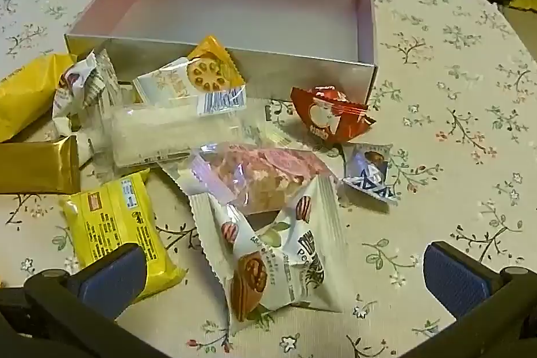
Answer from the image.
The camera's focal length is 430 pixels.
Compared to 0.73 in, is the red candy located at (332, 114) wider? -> Yes.
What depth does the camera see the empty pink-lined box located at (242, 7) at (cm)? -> About 42.8 cm from the camera.
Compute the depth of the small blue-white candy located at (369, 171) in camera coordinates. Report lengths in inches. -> Roughly 10.6 in from the viewpoint.
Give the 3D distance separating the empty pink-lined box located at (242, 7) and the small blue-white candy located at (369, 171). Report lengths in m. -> Approximately 0.245 m.
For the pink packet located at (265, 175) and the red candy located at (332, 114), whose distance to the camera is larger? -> The red candy lies farther out.
